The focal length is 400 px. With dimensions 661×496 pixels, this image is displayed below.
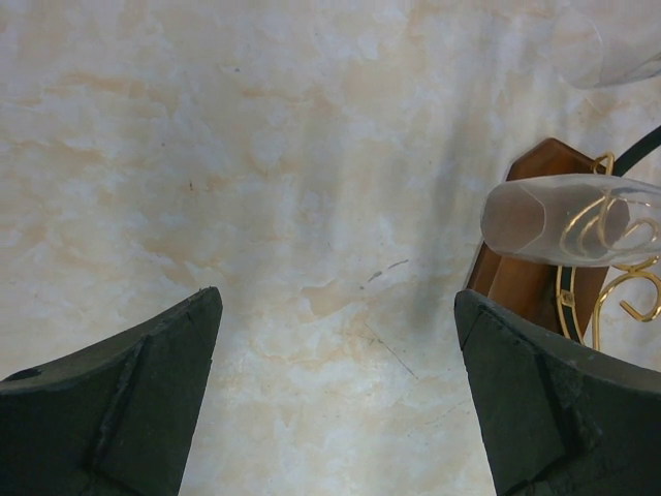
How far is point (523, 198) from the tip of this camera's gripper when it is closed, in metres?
0.174

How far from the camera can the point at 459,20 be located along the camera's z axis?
0.335 m

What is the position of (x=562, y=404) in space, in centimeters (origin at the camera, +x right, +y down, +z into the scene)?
(4.4, 3.0, 7.8)

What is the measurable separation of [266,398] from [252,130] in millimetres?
210

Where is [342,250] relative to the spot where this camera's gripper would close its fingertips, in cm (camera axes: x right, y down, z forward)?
(0.5, -1.8, 17.9)

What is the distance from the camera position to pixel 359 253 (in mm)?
332

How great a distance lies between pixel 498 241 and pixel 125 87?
0.930ft

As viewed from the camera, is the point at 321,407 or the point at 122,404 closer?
the point at 122,404

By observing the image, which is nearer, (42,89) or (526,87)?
(42,89)

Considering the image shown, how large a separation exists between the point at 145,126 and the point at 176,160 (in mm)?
31

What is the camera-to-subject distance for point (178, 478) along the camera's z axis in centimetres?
11.3

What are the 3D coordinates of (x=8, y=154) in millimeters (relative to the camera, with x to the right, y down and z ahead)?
(-216, -62, 264)

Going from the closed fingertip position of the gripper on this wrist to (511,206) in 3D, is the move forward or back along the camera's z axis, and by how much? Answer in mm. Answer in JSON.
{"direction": "forward", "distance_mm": 124}

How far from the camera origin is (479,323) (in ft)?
0.404

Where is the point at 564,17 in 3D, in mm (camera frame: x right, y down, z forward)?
(207, -210, 361)

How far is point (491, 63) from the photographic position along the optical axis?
0.347 m

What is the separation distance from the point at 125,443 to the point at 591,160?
41.8cm

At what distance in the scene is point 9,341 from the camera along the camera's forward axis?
274mm

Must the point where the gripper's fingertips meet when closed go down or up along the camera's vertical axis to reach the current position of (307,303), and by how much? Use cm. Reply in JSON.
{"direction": "down", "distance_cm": 2.5}

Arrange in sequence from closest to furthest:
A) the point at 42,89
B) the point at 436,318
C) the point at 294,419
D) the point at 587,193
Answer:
the point at 587,193, the point at 42,89, the point at 294,419, the point at 436,318

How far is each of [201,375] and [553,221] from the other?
0.210 meters

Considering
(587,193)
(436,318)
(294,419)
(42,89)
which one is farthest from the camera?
(436,318)

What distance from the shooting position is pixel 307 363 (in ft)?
1.082

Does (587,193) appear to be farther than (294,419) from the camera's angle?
No

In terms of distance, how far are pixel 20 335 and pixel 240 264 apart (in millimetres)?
156

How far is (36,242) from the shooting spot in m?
0.272

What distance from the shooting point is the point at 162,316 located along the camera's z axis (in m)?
0.116
